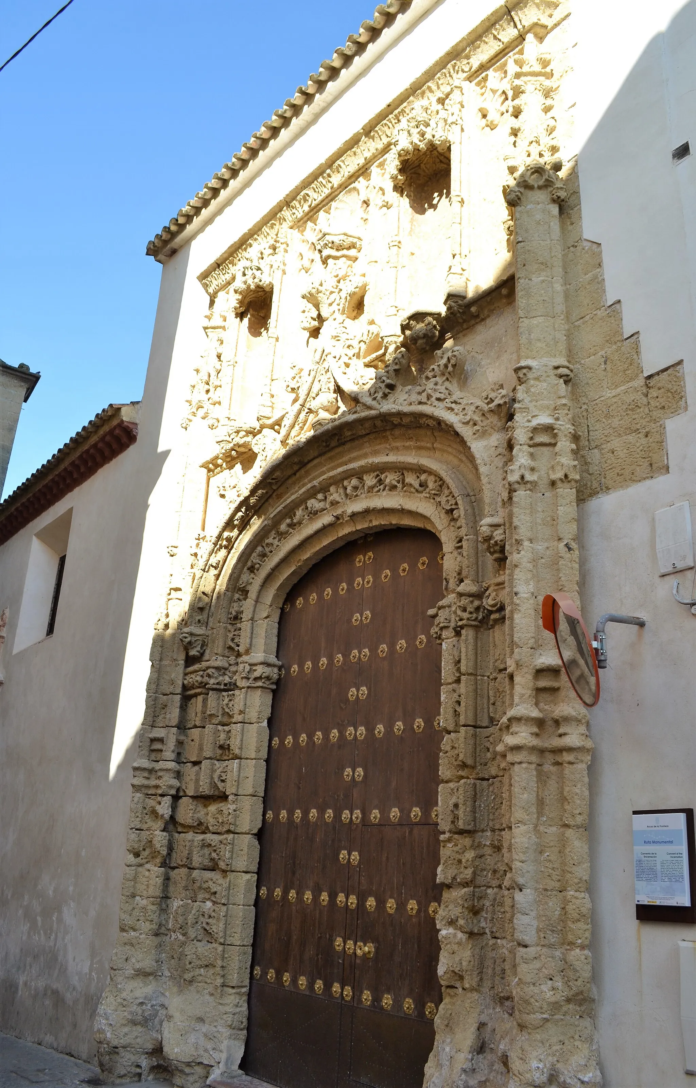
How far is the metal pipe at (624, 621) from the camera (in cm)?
407.4
